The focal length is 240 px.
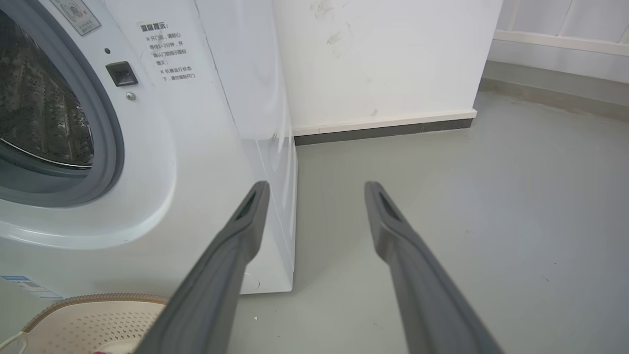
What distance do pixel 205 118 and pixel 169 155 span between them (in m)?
0.08

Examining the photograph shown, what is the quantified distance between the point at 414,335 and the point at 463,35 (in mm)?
924

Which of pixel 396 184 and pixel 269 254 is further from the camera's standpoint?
pixel 396 184

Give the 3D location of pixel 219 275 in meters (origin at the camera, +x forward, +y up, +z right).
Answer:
(0.070, -0.029, -0.027)

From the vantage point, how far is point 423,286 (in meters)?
0.07

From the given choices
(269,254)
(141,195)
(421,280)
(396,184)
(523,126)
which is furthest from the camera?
(523,126)

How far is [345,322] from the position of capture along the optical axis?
47.7 centimetres

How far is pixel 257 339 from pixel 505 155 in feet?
2.98

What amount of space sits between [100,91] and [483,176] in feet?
2.95

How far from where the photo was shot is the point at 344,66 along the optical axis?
2.606 ft

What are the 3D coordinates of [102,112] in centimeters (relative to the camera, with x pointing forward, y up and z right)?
(25.9, 6.7, -23.2)

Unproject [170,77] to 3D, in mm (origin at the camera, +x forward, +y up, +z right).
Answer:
(221, 89, -132)

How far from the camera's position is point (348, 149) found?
0.94 meters

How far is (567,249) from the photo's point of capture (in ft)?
1.72

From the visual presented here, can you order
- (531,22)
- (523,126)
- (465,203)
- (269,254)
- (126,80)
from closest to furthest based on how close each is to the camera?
(126,80)
(269,254)
(465,203)
(523,126)
(531,22)

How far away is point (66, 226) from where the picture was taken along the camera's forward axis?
38.2 centimetres

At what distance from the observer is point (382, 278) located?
0.54 metres

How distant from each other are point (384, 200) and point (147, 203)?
1.226ft

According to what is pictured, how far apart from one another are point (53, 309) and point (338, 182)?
709mm

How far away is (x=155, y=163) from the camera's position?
0.31 meters

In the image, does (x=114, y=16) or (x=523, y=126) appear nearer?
(x=114, y=16)

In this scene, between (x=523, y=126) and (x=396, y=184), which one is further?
(x=523, y=126)

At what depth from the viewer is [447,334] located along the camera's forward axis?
54 millimetres
